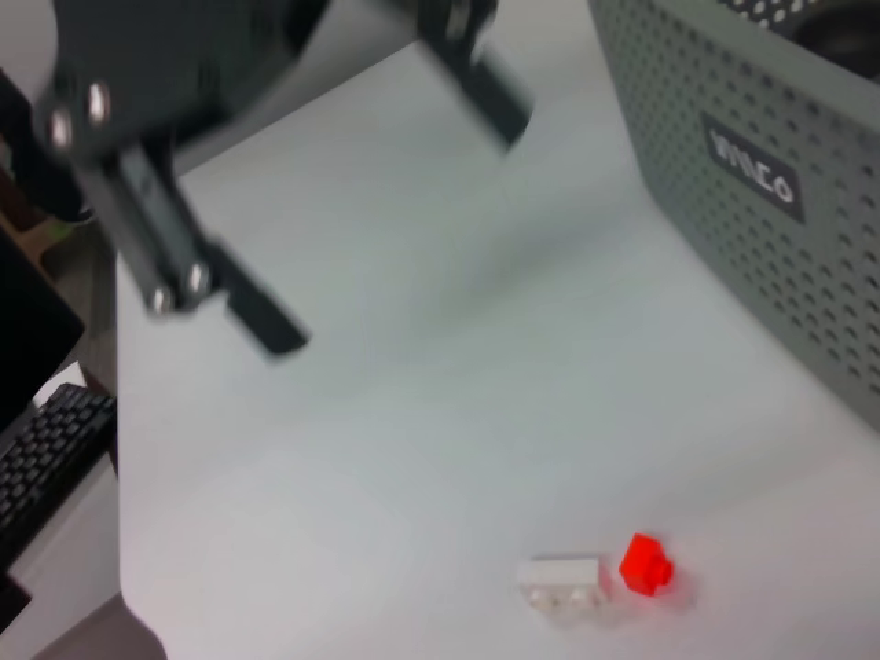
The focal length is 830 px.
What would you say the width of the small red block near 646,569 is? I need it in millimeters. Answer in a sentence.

The width of the small red block near 646,569 is 17 mm.

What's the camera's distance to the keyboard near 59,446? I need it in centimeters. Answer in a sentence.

The z-distance from the camera to the keyboard near 59,446 is 82.0 cm.

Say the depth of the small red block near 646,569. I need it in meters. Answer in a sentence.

The distance from the camera to the small red block near 646,569 is 0.293 m.

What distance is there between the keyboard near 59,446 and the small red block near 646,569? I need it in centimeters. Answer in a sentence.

The direct distance between the keyboard near 59,446 and the small red block near 646,569 works out to 69.3 cm.

